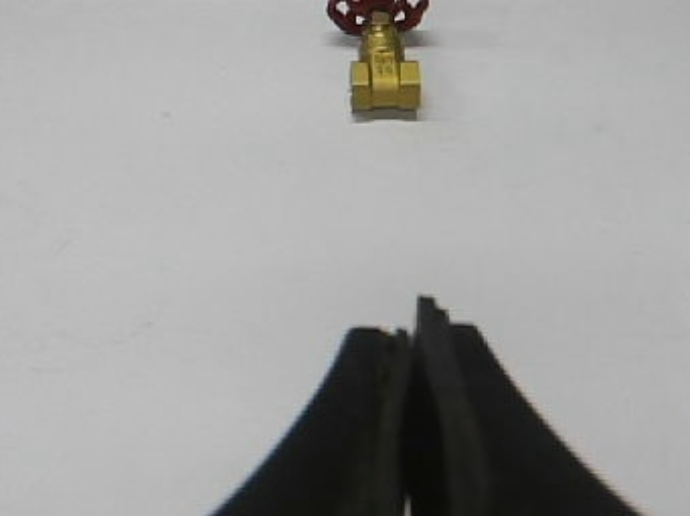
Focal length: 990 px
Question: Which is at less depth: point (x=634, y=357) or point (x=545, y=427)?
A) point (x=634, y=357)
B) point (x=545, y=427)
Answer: B

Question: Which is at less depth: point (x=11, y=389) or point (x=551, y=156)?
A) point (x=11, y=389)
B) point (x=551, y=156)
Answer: A

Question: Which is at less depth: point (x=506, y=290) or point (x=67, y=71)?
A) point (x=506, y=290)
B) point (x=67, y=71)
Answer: A

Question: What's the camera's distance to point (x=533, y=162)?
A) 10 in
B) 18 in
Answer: B

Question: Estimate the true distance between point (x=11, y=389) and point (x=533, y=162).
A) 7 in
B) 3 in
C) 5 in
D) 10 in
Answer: D

